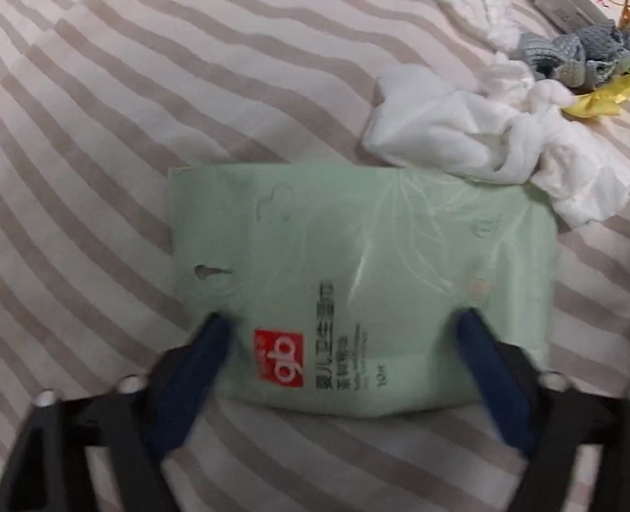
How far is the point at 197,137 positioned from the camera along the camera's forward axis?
12.1cm

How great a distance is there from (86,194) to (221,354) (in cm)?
8.8

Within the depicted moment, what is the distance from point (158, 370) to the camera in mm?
78

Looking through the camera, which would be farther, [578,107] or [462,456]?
[578,107]

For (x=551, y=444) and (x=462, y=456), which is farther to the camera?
(x=462, y=456)

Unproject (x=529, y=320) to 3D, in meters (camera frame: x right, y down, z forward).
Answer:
(0.075, 0.024, 0.100)

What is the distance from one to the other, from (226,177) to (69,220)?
75 mm

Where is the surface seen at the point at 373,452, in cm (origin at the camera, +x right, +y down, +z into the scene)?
(1.8, 6.6, 9.7)

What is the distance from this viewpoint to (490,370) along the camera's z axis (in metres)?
0.077

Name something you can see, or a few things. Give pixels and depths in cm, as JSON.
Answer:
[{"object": "pale green wet-wipe pack", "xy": [369, 288], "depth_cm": 10.1}]

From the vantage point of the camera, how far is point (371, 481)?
9.4cm

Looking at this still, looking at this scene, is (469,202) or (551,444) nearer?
(551,444)

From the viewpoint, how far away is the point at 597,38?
111 millimetres

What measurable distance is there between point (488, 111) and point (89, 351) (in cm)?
17.7

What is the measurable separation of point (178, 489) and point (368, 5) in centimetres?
22.8

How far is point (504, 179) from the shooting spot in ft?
0.350

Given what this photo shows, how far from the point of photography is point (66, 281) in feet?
0.355

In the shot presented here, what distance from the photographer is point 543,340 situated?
0.098 meters
